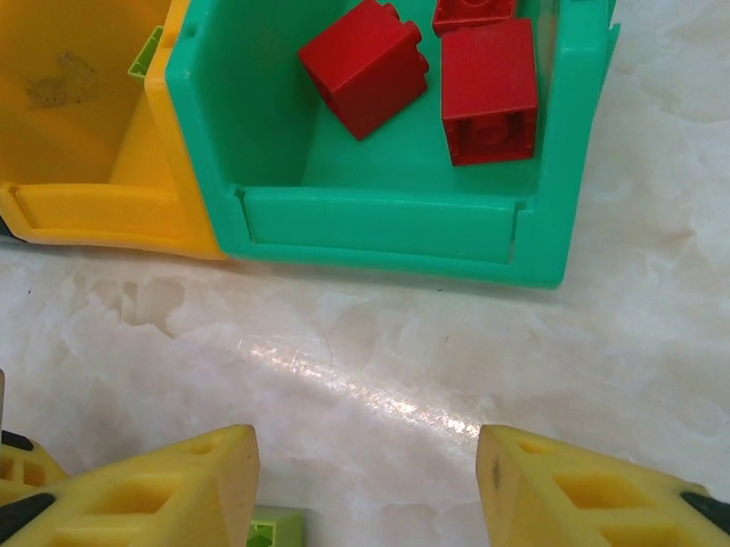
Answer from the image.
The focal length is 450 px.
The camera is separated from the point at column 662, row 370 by 14 cm.
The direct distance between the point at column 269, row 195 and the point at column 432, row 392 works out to 9 cm.
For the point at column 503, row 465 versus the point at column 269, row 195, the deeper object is the point at column 269, row 195.
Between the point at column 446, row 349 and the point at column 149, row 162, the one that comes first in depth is the point at column 446, row 349.
